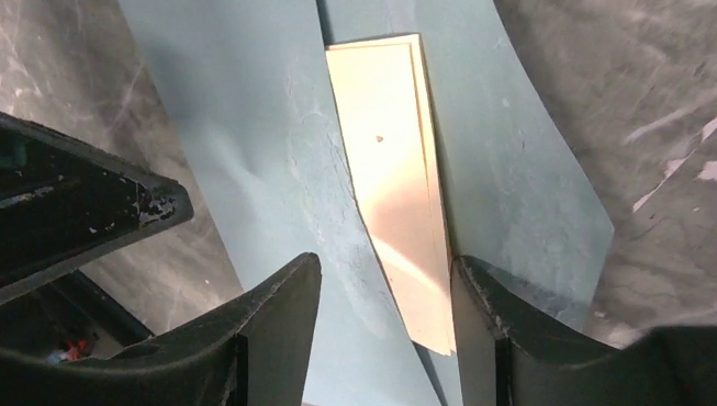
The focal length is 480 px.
camera to the spot at (42, 164) distance pls
[A] 147 mm
[B] 1481 mm
[C] 318 mm
[D] 686 mm
A

Check if the spot at (290, 131) is closer to camera than the spot at (613, 198).
[A] Yes
[B] No
B

Is it more than 200 mm from the camera to the spot at (691, 21)?
[A] No
[B] Yes
A

How far does the camera sit from the spot at (349, 295)?
[A] 110 mm
[B] 38 mm
[C] 65 mm
[D] 187 mm
D

How far does the camera sit from the spot at (550, 0)?
[A] 71 mm
[B] 111 mm
[C] 171 mm
[D] 46 mm
B

How far off is the spot at (288, 143) from whoever took this picture?
[A] 172 mm
[B] 98 mm
A

Using depth, how far is the spot at (290, 131) from the spot at (288, 143)? Answer in mm.
5 mm

